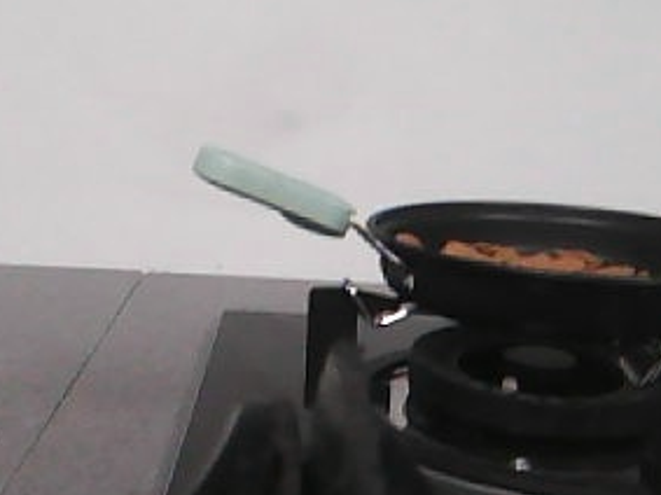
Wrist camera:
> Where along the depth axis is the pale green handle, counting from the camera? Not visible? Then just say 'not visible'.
About 42.1 centimetres
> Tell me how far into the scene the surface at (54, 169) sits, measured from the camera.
About 74.9 centimetres
